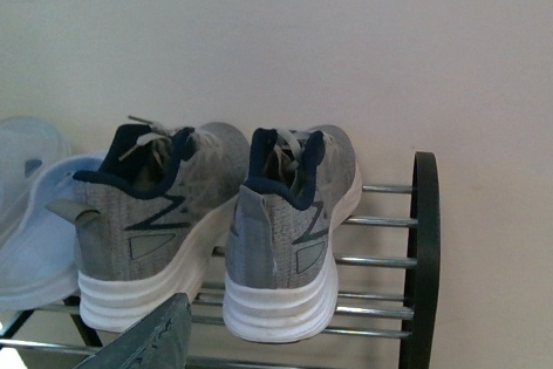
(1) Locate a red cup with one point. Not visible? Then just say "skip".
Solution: skip
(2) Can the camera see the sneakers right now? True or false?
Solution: true
